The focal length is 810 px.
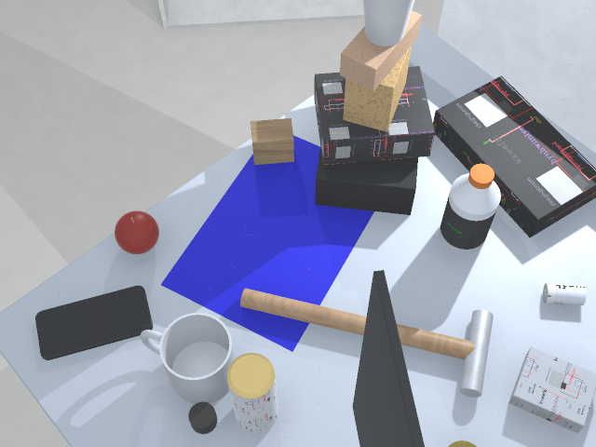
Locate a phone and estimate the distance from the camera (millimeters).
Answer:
(92, 322), 1056 millimeters

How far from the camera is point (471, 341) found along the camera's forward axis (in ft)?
3.360

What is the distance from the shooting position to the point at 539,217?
3.573ft

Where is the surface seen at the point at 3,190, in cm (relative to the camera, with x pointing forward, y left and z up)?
(216.1, 79.1, 8.9)

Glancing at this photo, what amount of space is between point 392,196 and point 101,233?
3.835 feet

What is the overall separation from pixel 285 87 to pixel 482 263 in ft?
4.419

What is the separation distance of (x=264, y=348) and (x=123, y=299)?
200mm

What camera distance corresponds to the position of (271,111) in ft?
7.536

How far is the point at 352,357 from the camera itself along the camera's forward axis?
103.8 cm

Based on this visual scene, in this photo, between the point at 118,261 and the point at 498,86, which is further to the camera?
the point at 498,86

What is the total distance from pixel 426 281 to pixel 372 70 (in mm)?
305

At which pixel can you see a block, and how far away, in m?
[272, 141], 1.151 m

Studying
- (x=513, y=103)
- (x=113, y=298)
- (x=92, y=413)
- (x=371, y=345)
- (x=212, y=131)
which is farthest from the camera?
(x=212, y=131)

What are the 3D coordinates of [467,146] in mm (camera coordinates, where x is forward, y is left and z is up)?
(1156, -244, 110)

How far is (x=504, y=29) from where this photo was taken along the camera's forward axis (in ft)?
4.313

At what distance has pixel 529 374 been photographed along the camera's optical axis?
99.3 cm

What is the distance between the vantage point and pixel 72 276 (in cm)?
110.2

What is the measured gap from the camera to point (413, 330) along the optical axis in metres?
1.030

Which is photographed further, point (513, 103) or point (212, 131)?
point (212, 131)
